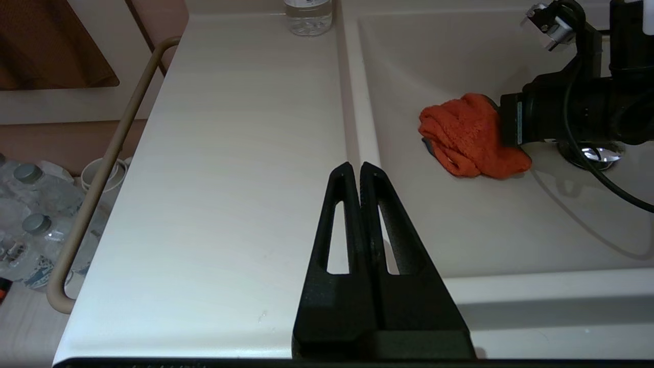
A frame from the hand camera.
**Question:** Which is at less depth: the spot at (18, 209) or the counter at (229, 153)? Tell me briefly.
**Answer:** Going with the counter at (229, 153).

**Question:** What's the distance from my viewpoint to the spot at (334, 124) in cm? Tell me briefly.
**Answer:** Around 38.3 cm.

**Question:** Could you estimate how far the spot at (389, 41) is from the camera in cm? Tell me briefly.
**Answer:** Around 42.6 cm.

**Question:** Less than 93 cm from the camera: is that where the spot at (146, 37) is? Yes or no?
**Answer:** yes

**Question:** Compare the depth of the spot at (295, 150) and the spot at (255, 29); which is closer to the camera? Tell me briefly.
**Answer:** the spot at (295, 150)

**Question:** Tell me the distance between the counter at (229, 153) and the spot at (295, 150). Use cm. Tell me briefly.
**Answer:** 7.2 cm or so.

